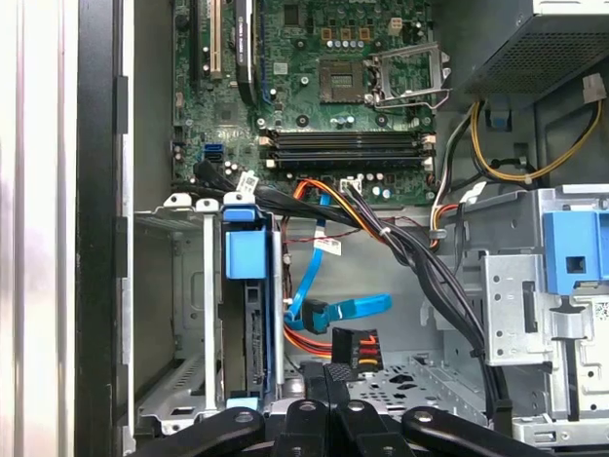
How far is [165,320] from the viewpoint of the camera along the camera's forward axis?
324 mm

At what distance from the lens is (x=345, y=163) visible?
338 millimetres

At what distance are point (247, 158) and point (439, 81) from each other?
18.6cm

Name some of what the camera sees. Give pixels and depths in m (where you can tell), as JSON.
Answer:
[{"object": "disk", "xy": [254, 335], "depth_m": 0.216}, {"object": "motherboard", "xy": [322, 82], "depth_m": 0.366}, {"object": "blue cable", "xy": [326, 310]}]

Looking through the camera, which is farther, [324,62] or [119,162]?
[324,62]

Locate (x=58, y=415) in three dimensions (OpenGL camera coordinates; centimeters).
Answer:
(-23.0, -17.5, -35.4)

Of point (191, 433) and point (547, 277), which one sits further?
point (547, 277)

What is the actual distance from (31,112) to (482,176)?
44.5cm

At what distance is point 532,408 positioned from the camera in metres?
0.23

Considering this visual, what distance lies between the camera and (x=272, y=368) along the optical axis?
22.0 cm

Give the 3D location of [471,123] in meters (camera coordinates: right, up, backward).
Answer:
(0.150, 0.095, -0.350)

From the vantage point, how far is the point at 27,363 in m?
0.35

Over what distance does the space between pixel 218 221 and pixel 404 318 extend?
0.23m

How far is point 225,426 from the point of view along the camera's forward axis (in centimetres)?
10.2

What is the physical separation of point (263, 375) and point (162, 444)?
0.422 ft

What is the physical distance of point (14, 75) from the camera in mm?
374

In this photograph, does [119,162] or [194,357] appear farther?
[194,357]

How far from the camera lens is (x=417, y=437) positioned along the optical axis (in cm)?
10.5
